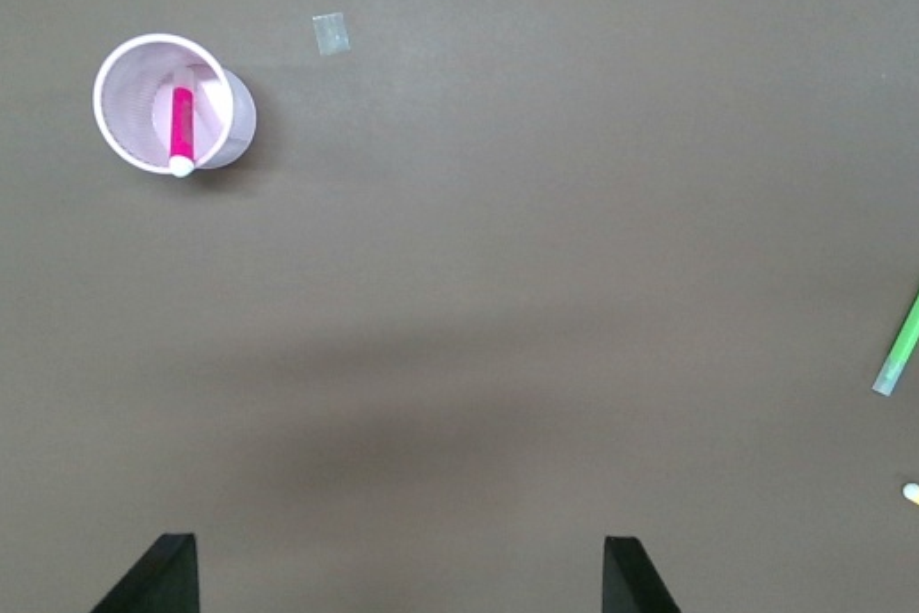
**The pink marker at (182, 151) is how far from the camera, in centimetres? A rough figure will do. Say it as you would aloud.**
Forty-five centimetres

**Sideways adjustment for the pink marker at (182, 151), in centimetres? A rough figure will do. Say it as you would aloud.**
Sixteen centimetres left

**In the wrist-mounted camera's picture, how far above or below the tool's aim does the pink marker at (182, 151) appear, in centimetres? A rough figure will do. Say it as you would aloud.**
Thirteen centimetres up

